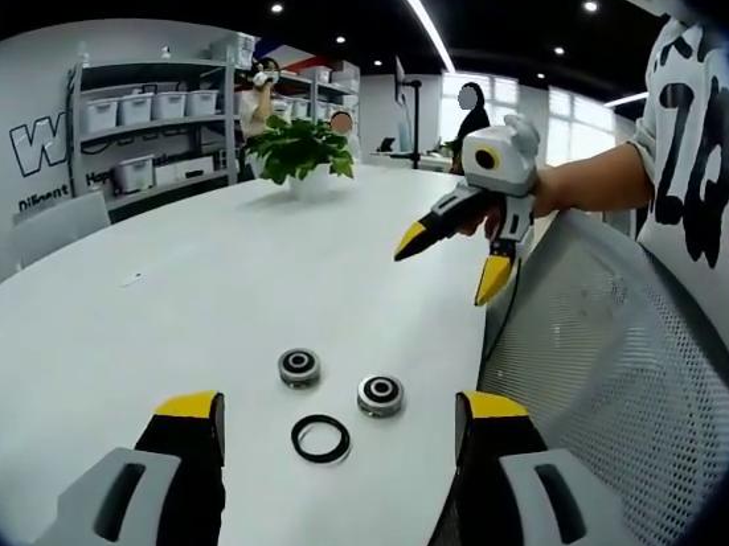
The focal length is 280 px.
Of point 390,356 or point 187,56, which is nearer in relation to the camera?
point 390,356

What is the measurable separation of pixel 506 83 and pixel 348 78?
3038 mm

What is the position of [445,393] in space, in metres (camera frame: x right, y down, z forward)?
(0.081, 0.120, 0.253)

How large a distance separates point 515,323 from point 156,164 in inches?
117.57

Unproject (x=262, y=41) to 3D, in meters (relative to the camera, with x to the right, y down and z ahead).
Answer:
(-1.313, -3.079, 2.576)

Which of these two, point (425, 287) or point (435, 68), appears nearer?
point (425, 287)

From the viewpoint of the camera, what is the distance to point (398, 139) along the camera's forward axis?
6.709 feet

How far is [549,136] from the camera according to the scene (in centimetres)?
397.3

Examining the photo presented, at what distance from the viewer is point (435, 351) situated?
30.8 cm

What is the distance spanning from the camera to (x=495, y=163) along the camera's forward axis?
243 millimetres

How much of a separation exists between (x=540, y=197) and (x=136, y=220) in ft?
3.80

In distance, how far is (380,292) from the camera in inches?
16.31

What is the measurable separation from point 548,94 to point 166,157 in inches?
241.51

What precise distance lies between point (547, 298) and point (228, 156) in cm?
272.1

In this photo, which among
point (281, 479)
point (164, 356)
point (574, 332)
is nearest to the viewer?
point (281, 479)

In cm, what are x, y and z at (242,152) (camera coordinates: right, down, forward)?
(-124.9, -124.5, 250.6)

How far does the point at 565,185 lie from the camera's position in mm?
271

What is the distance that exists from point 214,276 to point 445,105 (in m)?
5.62

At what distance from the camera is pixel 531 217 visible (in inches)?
9.72

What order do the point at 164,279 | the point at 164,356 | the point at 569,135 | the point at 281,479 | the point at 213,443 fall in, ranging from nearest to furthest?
the point at 213,443 → the point at 281,479 → the point at 164,356 → the point at 164,279 → the point at 569,135

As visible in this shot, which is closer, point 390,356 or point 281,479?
point 281,479

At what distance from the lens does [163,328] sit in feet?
0.99

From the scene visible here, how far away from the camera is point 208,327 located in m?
0.32
